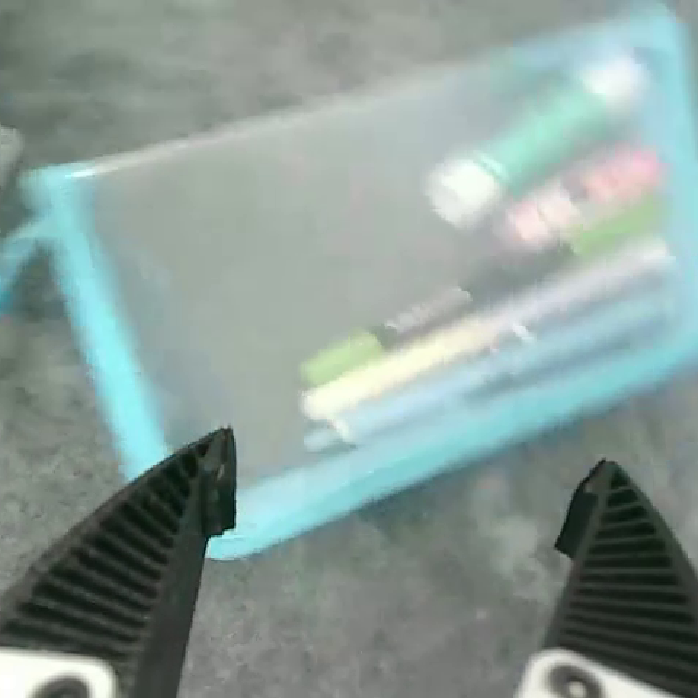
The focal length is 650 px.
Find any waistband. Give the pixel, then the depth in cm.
I'd need a view that shows the waistband, and this one doesn't.
To grasp the white cap seen at (466, 191), what opening width is needed in cm?
The physical width of the white cap seen at (466, 191) comes out to 2.4 cm.
